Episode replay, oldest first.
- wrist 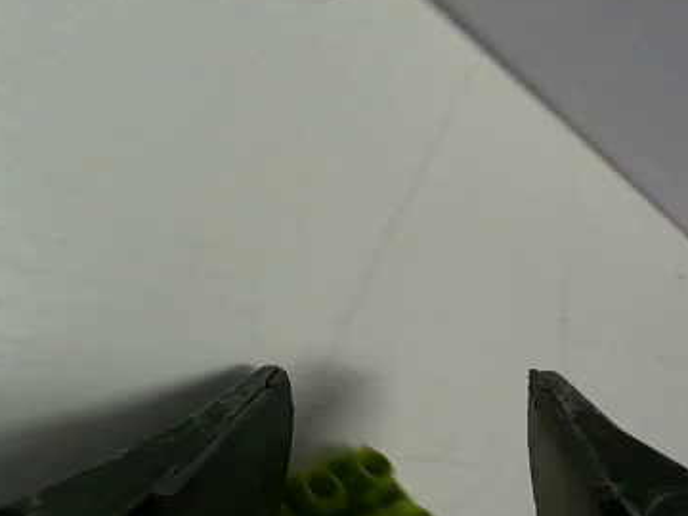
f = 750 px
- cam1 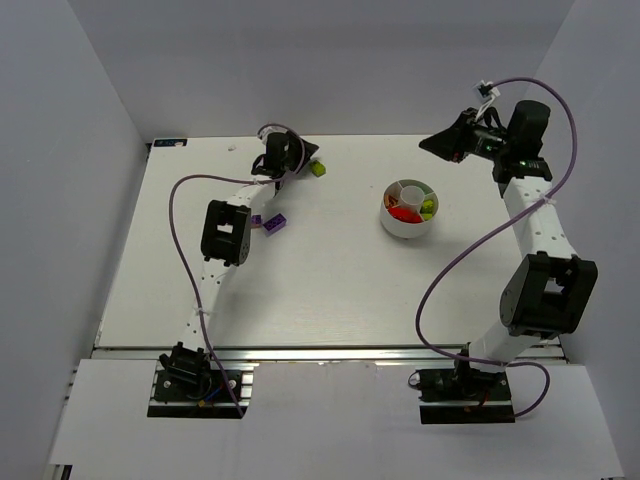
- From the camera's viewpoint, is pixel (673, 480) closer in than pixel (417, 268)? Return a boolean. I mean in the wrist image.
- True
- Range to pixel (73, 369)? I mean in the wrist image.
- Around 4.9 in
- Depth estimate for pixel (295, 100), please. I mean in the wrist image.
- Around 6.4 in
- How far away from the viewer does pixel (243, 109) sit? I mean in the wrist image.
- Around 6.0 in
